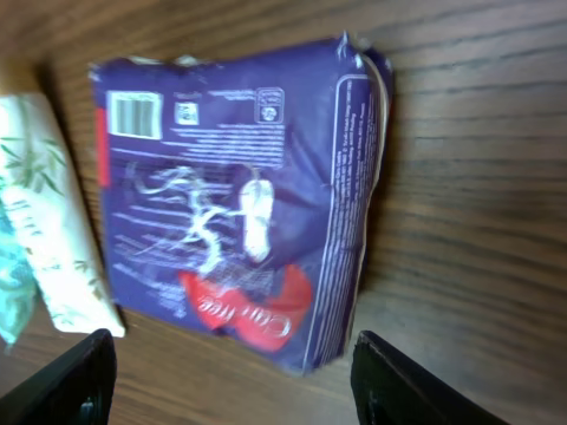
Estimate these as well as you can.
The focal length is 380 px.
Input: Seen in the photo, is the purple packet at (241,141) positioned left or right of the teal wipes packet at (5,272)?
a. right b. left
Output: a.
Input: Suppose the purple packet at (241,141) doesn't move. Would the teal wipes packet at (5,272) have to travel farther from the camera or closer to the camera to reach it?
a. closer b. farther
Output: a.
Input: If the purple packet at (241,141) were slid to the teal wipes packet at (5,272), which way would it move in the image, down or up?
a. up b. down
Output: b.
